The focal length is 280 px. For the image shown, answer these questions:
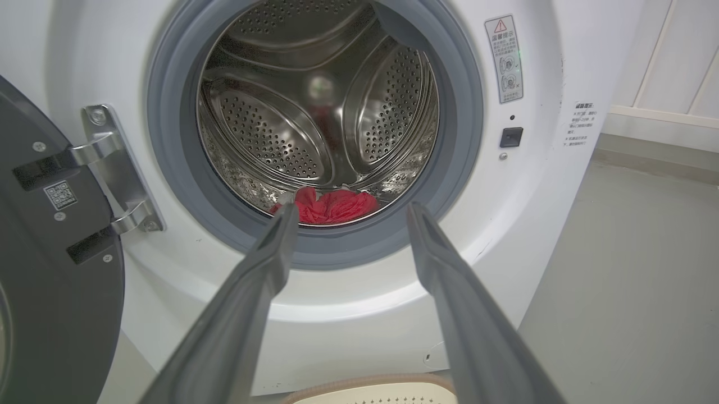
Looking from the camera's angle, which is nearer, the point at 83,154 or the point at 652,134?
the point at 83,154

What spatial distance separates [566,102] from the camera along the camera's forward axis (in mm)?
271

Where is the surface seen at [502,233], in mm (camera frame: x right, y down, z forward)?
(187, 50, 352)

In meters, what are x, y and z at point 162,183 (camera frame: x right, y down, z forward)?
(-0.211, -0.012, 0.294)

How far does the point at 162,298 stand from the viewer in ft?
1.154

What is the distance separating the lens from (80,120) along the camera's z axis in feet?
0.810

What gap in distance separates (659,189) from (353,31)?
1.351 metres

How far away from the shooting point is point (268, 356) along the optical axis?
437 millimetres

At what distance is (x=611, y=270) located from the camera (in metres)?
0.730

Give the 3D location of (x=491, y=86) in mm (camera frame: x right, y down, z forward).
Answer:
(136, -110, 275)

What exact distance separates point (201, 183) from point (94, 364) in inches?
8.29

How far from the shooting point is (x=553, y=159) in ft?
0.991

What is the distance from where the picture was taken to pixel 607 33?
24.0 centimetres

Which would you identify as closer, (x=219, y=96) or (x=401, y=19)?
(x=401, y=19)

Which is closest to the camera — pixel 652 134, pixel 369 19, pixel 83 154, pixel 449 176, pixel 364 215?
pixel 83 154

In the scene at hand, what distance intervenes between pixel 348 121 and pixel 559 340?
2.260ft

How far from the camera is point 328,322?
0.405m

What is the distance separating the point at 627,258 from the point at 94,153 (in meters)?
1.165

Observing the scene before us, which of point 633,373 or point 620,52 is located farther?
point 633,373

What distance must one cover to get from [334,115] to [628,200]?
1150 mm

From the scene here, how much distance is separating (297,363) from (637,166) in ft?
5.377

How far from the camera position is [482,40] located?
0.830ft

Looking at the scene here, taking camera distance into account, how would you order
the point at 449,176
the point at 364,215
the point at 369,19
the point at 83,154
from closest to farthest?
1. the point at 83,154
2. the point at 449,176
3. the point at 364,215
4. the point at 369,19
